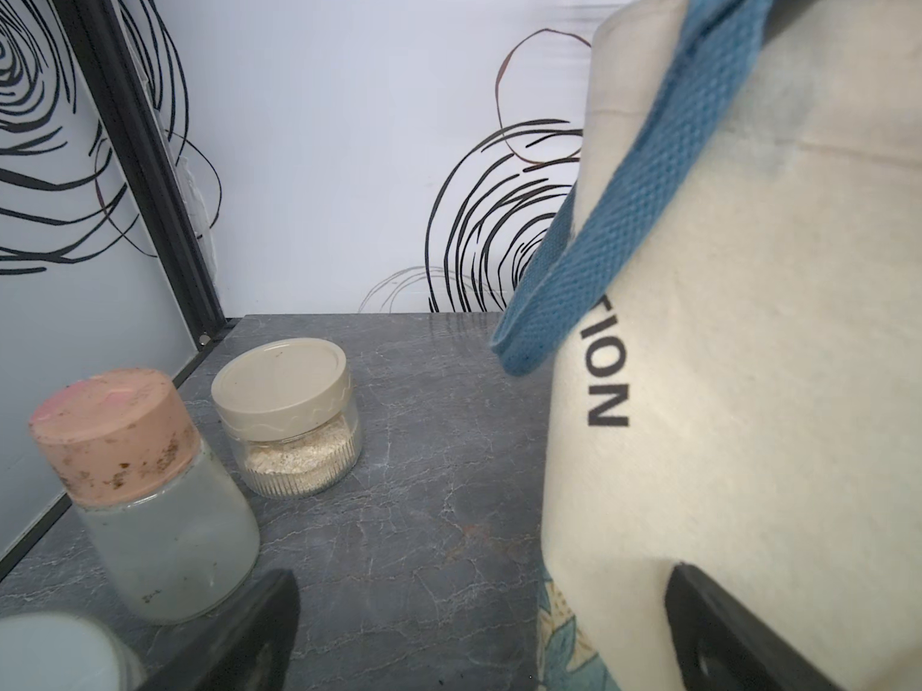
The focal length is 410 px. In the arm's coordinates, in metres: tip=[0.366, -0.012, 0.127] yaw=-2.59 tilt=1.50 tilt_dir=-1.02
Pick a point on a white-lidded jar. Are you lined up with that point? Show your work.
White-lidded jar: pixel (282, 389)
Spot straight below the gripper: below the image
Error right in the image ≈ -0.120 m
Error up in the image ≈ 0.145 m
Image right, in the arm's axes = (cos(yaw), sin(yaw)) = (cos(-2.59), sin(-2.59)) = (-0.852, -0.524)
Image up, in the arm's axes = (-sin(yaw), cos(yaw)) = (0.524, -0.852)
Move = error right × image right + error up × image up = -0.120 × (-0.852, -0.524) + 0.145 × (0.524, -0.852) = (0.178, -0.061) m
Goal = tip + move = (0.366, -0.012) + (0.178, -0.061) = (0.544, -0.073) m
Distance to move = √(0.178² + (-0.061)²) = 0.188 m
Lined up (within 0.02 m)? 0.188 ≥ 0.02, so no
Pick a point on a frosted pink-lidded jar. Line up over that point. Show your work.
Frosted pink-lidded jar: pixel (166, 515)
Spot straight below the gripper: below the image
Error right in the image ≈ -0.139 m
Error up in the image ≈ 0.066 m
Image right, in the arm's axes = (cos(yaw), sin(yaw)) = (cos(-2.59), sin(-2.59)) = (-0.852, -0.524)
Image up, in the arm's axes = (-sin(yaw), cos(yaw)) = (0.524, -0.852)
Move = error right × image right + error up × image up = -0.139 × (-0.852, -0.524) + 0.066 × (0.524, -0.852) = (0.153, 0.017) m
Goal = tip + move = (0.366, -0.012) + (0.153, 0.017) = (0.519, 0.005) m
Distance to move = √(0.153² + 0.017²) = 0.154 m
Already lined up (within 0.02 m)? 0.154 ≥ 0.02, so no
